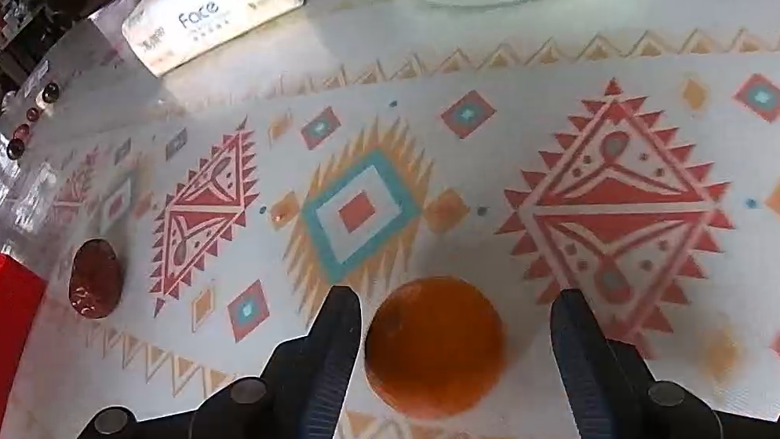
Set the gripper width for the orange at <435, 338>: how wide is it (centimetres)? 3.3 cm.
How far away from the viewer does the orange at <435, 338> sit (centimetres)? 10.5 cm.
